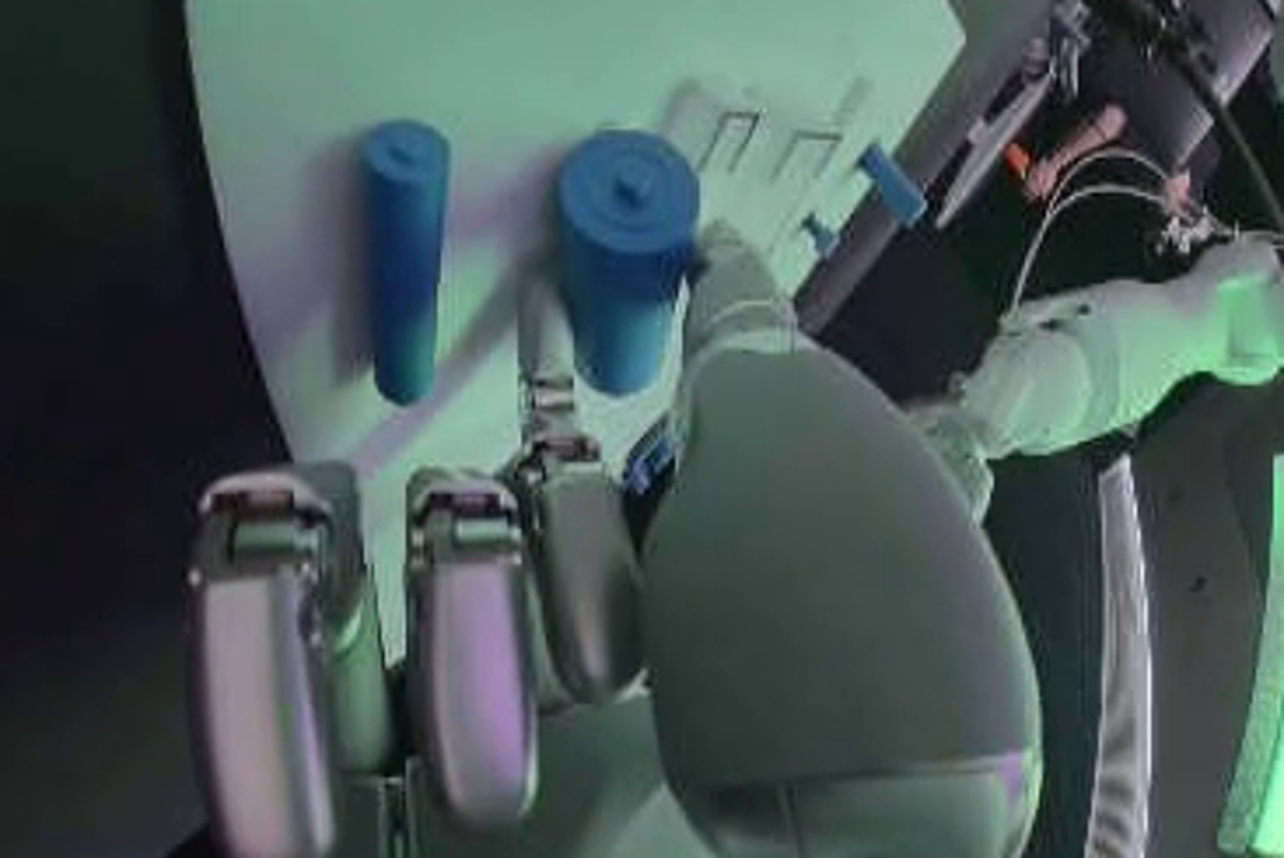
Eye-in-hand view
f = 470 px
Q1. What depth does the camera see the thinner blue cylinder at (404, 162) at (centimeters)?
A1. I'd estimate 6.5 cm.

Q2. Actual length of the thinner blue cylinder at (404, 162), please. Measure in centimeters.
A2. 4.9 cm or so.

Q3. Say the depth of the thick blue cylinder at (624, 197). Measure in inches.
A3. 4.2 in from the camera.

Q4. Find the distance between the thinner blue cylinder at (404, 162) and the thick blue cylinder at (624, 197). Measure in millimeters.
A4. roughly 55 mm

